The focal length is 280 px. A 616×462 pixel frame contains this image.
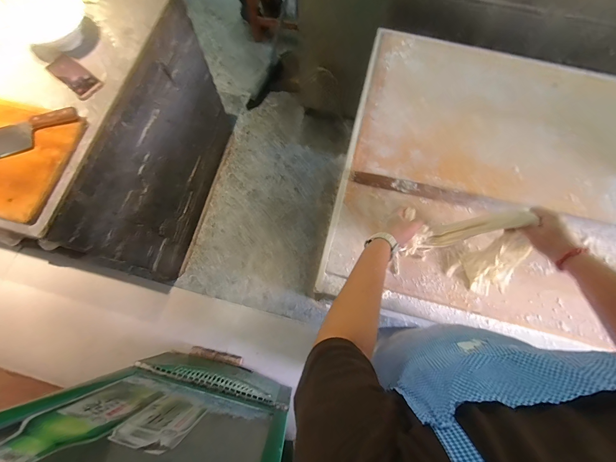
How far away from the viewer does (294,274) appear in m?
1.44

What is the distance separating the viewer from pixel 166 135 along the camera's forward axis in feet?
3.57

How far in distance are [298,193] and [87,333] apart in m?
1.27

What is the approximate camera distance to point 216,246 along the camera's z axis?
1.49 meters

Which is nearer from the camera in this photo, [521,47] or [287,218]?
[521,47]

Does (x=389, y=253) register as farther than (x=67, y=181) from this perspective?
No

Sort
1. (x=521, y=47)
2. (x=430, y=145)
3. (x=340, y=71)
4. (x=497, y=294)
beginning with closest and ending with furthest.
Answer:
(x=497, y=294) → (x=430, y=145) → (x=521, y=47) → (x=340, y=71)

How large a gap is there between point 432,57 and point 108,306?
1.76m

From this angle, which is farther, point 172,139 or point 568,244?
point 172,139

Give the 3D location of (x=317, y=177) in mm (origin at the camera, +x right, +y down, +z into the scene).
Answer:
(54, -307, 1615)

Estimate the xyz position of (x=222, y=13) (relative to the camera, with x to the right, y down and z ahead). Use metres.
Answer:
(-0.643, -1.634, 2.111)

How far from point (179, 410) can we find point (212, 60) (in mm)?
2034

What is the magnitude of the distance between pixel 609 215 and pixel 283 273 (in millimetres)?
1187

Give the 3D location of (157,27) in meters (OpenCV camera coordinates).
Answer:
(-0.479, -0.649, 0.894)

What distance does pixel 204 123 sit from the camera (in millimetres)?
1357

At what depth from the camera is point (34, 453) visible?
1.666ft

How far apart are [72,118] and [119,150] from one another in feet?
0.48

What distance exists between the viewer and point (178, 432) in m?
0.69

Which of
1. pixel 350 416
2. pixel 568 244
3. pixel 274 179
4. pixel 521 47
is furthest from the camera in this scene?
pixel 274 179

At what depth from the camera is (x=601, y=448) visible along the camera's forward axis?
0.19m

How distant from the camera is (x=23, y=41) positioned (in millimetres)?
847

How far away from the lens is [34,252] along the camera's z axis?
4.794ft

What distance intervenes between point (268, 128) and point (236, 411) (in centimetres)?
143.2
